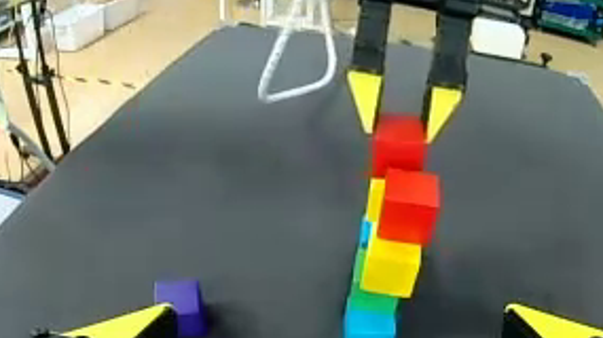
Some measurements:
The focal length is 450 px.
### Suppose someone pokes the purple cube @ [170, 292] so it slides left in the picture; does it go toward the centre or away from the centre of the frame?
away from the centre

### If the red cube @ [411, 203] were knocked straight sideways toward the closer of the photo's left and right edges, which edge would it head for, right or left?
right

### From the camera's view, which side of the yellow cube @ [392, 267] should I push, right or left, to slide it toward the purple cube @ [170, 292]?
right

